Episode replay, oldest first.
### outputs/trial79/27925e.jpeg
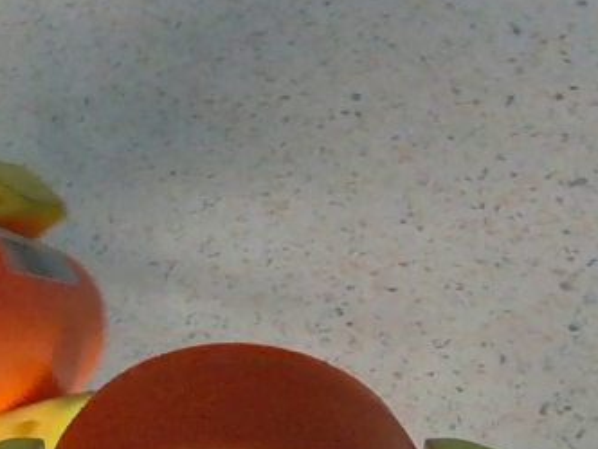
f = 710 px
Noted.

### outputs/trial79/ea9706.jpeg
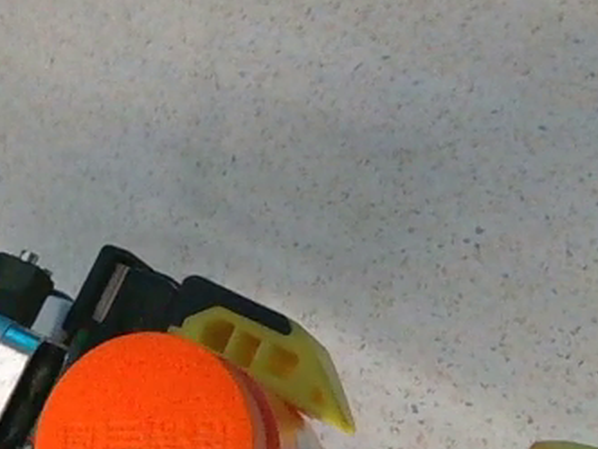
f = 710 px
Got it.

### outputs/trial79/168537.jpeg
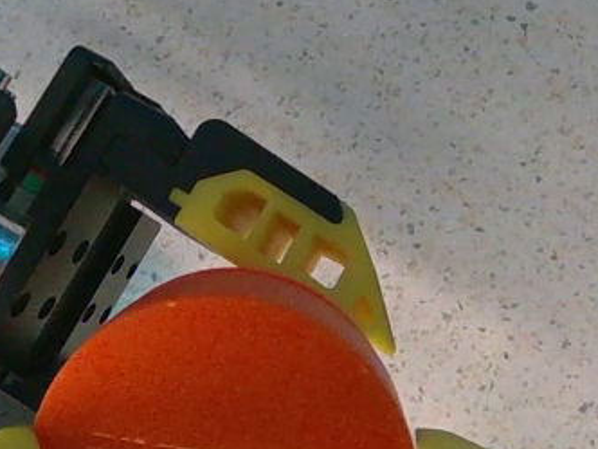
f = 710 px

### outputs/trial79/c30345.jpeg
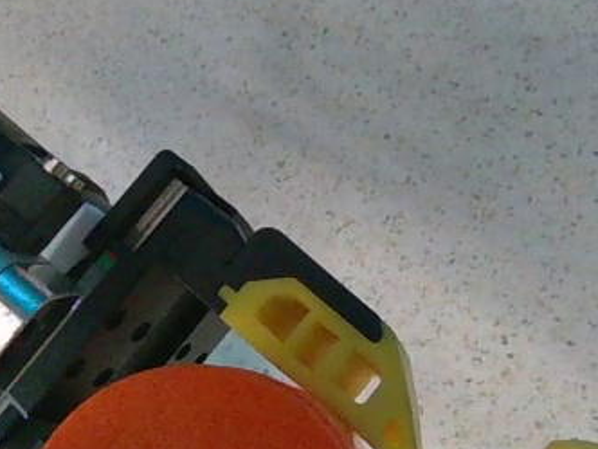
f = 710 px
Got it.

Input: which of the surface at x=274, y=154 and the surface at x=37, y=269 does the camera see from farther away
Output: The surface at x=274, y=154.
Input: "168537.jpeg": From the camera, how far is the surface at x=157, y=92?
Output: Approximately 34.6 cm.
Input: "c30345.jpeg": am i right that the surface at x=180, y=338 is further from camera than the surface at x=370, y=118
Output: No.
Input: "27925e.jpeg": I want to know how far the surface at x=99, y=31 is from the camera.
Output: Approximately 42.1 cm.
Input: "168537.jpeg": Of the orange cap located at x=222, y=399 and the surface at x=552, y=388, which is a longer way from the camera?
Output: The surface at x=552, y=388.
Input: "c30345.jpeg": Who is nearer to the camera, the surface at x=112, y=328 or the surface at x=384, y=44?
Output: The surface at x=112, y=328.
